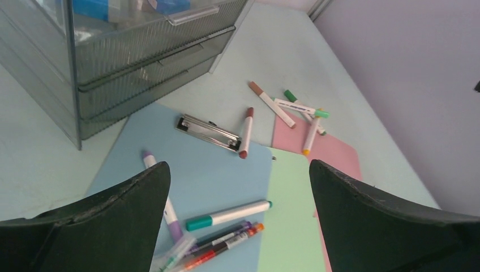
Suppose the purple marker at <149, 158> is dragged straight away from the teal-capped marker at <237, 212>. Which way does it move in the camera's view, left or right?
Left
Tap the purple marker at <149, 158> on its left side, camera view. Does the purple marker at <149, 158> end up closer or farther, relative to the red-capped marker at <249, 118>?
Closer
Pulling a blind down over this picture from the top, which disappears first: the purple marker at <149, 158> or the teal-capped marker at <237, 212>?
The purple marker
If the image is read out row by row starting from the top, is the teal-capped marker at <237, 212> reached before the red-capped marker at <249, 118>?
No
